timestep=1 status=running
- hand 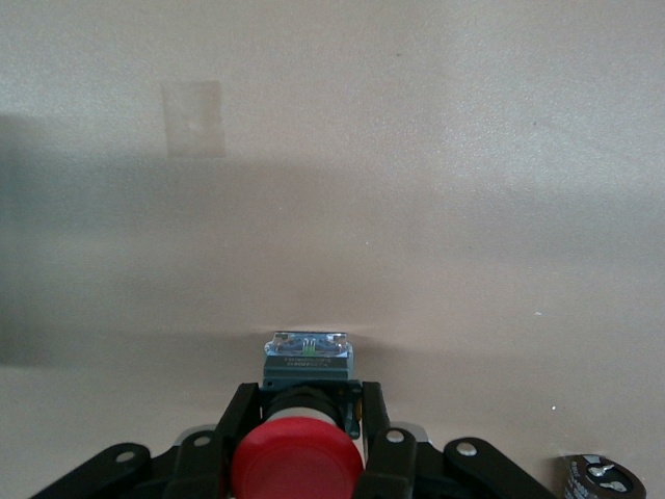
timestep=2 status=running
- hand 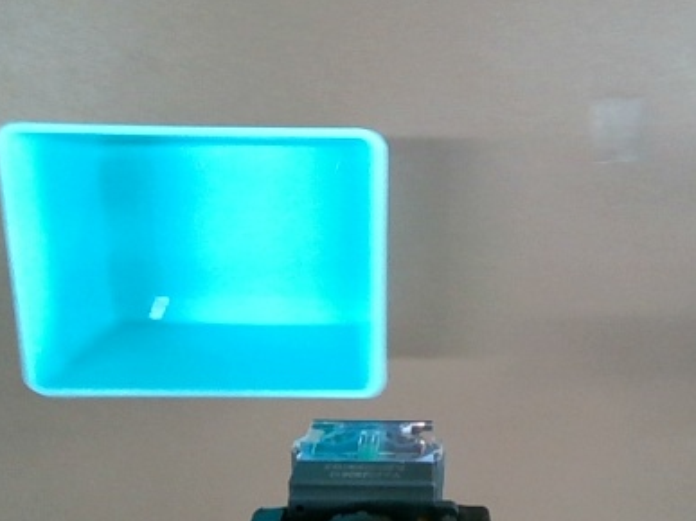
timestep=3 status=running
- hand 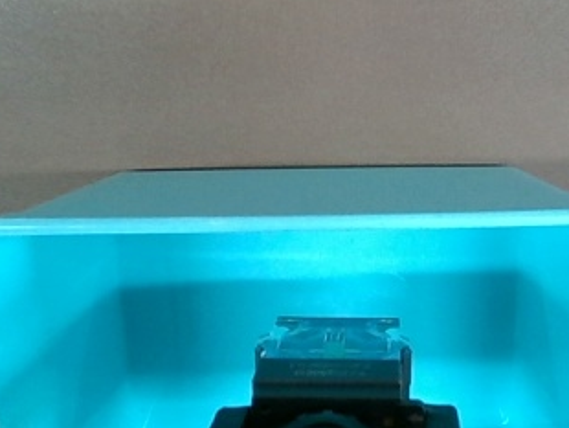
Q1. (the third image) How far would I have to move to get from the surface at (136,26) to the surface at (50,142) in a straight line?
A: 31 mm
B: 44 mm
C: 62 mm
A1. B

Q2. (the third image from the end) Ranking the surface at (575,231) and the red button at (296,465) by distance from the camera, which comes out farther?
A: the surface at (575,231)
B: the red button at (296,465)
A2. A

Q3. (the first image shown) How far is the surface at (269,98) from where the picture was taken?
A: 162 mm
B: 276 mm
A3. A

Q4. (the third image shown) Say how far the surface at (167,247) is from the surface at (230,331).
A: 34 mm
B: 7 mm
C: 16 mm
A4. A

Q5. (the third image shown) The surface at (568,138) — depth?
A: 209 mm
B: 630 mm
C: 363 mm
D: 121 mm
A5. A

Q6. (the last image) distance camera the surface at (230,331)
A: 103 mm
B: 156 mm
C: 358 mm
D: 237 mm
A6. D

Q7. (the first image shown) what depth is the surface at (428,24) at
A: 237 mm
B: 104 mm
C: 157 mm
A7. C

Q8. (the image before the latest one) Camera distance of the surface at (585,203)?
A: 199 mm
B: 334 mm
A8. B

